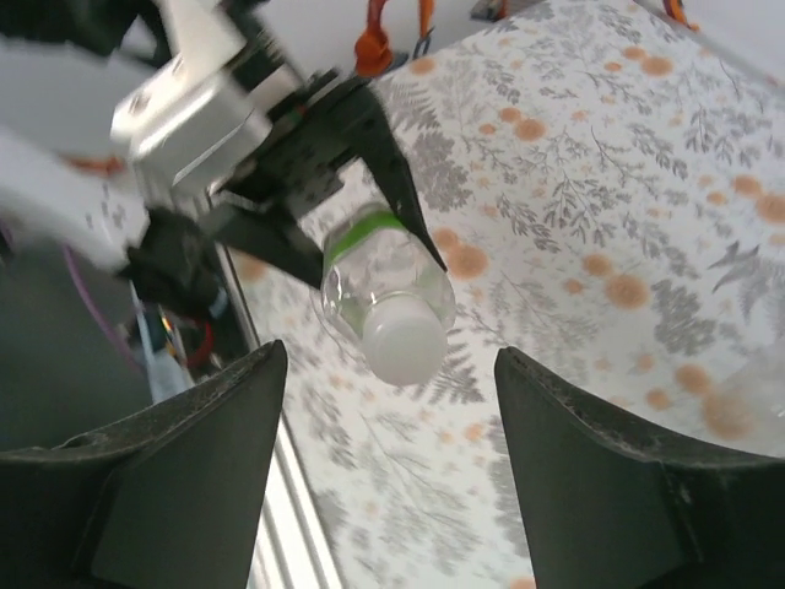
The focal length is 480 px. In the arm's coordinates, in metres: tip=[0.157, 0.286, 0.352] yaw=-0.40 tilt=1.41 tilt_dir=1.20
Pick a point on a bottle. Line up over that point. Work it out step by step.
Bottle: at (388, 297)
Where the gripper would land: (458, 503)
Offset right in the image ≈ -0.008 m
Offset up in the image ≈ 0.042 m
Image right, in the arm's axes = (cos(yaw), sin(yaw)) = (cos(-0.40), sin(-0.40)) = (0.921, -0.389)
Image up, in the arm's axes = (-sin(yaw), cos(yaw)) = (0.389, 0.921)
Move = offset right * image right + offset up * image up = -0.008 * (0.921, -0.389) + 0.042 * (0.389, 0.921) = (0.009, 0.042) m
Goal = tip + move = (0.157, 0.286) + (0.009, 0.042) = (0.166, 0.328) m
Distance to move = sqrt(0.009^2 + 0.042^2) = 0.043 m
Lined up before moving (within 0.02 m)? 0.043 >= 0.02, so no
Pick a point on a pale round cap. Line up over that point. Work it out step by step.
Pale round cap: at (405, 338)
Where the gripper would land: (458, 503)
Offset right in the image ≈ 0.000 m
Offset up in the image ≈ 0.020 m
Image right, in the arm's axes = (cos(yaw), sin(yaw)) = (cos(-0.40), sin(-0.40)) = (0.921, -0.389)
Image up, in the arm's axes = (-sin(yaw), cos(yaw)) = (0.389, 0.921)
Move = offset right * image right + offset up * image up = 0.000 * (0.921, -0.389) + 0.020 * (0.389, 0.921) = (0.008, 0.018) m
Goal = tip + move = (0.157, 0.286) + (0.008, 0.018) = (0.165, 0.304) m
Distance to move = sqrt(0.008^2 + 0.018^2) = 0.01970 m
Lined up before moving (within 0.02 m)? 0.01970 < 0.02, so yes
